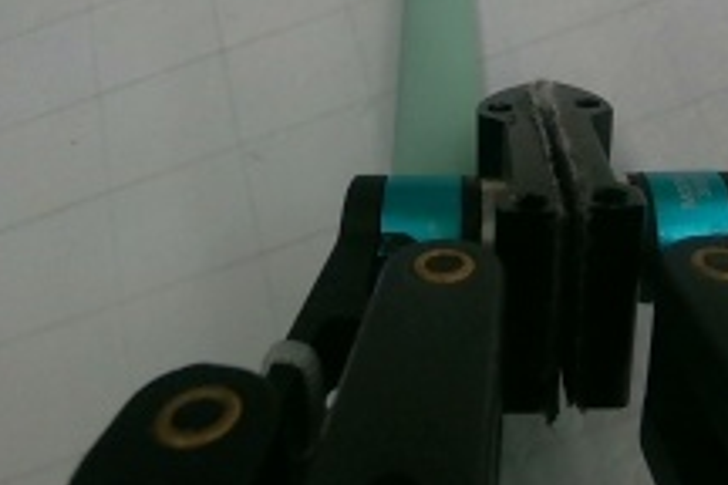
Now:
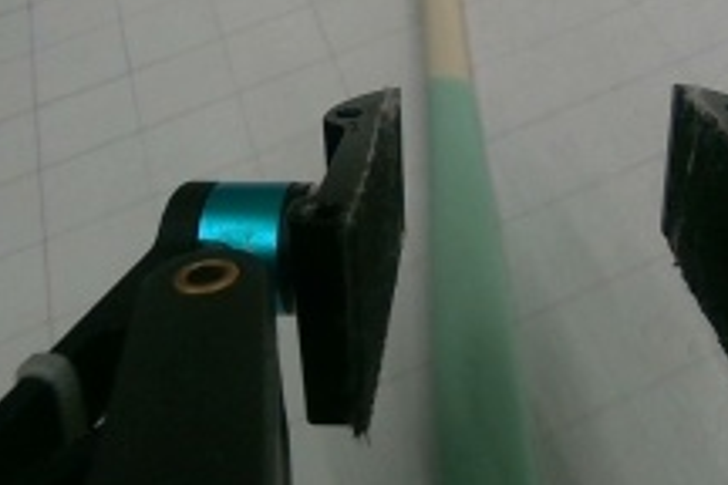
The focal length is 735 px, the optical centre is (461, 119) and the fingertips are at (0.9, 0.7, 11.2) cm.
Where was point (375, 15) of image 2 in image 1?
out of view
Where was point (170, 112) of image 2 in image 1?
out of view
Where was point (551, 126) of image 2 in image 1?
out of view
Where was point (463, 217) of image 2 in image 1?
[436, 49]
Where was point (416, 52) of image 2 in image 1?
out of view
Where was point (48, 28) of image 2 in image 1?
out of view
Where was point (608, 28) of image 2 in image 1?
out of view
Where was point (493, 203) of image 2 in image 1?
[476, 36]
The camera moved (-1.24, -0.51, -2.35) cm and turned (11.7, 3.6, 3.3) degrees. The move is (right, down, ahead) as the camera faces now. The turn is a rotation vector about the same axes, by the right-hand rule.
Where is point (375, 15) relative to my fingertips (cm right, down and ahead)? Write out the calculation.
In image 1: out of view, so can't triangulate
Depth ≈ 18.3 cm
Right of the camera = (x − centre x) × depth / focal length = (375 − 461) × 18.3 / 735 = -2.1 cm
Down from the camera = (y − centre y) × depth / focal length = (15 − 119) × 18.3 / 735 = -2.6 cm
From the fingertips = (right, down, depth) − fingertips = (-2.1, -2.6, 18.3) − (0.9, 0.7, 11.2) = (-3.0, -3.3, 7.1) cm
Is that point where the fingertips would close? no
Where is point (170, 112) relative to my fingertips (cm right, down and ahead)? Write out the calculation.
In image 1: out of view, so can't triangulate
Depth ≈ 17.2 cm
Right of the camera = (x − centre x) × depth / focal length = (170 − 461) × 17.2 / 735 = -6.8 cm
Down from the camera = (y − centre y) × depth / focal length = (112 − 119) × 17.2 / 735 = -0.2 cm
From the fingertips = (right, down, depth) − fingertips = (-6.8, -0.2, 17.2) − (0.9, 0.7, 11.2) = (-7.7, -0.9, 6.0) cm
Is that point where the fingertips would close? no
